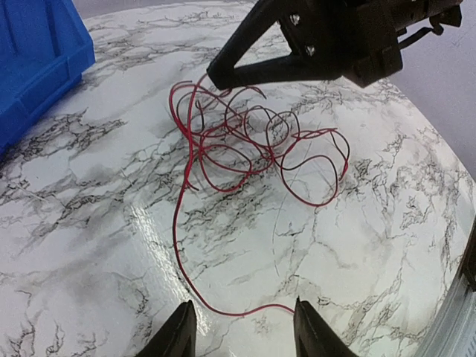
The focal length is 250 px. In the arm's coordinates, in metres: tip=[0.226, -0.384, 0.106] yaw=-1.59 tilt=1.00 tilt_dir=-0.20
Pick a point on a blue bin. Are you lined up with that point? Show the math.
Blue bin: at (47, 50)
Going straight down, the gripper lands at: (212, 317)
Error right in the picture: about -0.255 m
Error up in the picture: about 0.276 m
Picture right, in the arm's axes = (cos(yaw), sin(yaw)) = (cos(-1.59), sin(-1.59)) = (-0.019, -1.000)
Picture up, in the arm's axes = (-sin(yaw), cos(yaw)) = (1.000, -0.019)
Move = error right * picture right + error up * picture up = -0.255 * (-0.019, -1.000) + 0.276 * (1.000, -0.019) = (0.281, 0.250) m
Goal = tip + move = (0.226, -0.384) + (0.281, 0.250) = (0.507, -0.134) m
Distance to move = sqrt(0.281^2 + 0.250^2) = 0.376 m
Lined up (within 0.02 m)? 0.376 >= 0.02, so no
